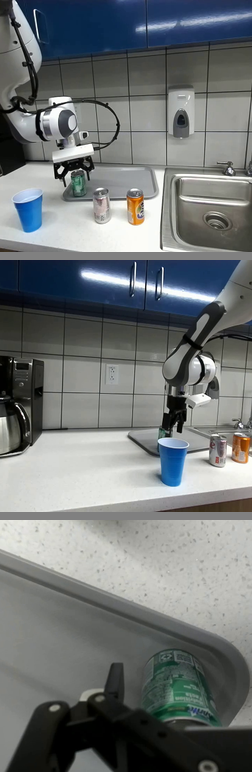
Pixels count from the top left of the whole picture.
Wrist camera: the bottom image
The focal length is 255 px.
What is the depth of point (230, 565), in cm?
21.1
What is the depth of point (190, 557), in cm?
21.0
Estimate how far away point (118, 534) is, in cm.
20.7
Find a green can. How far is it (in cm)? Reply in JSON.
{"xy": [177, 692], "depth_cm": 16.7}
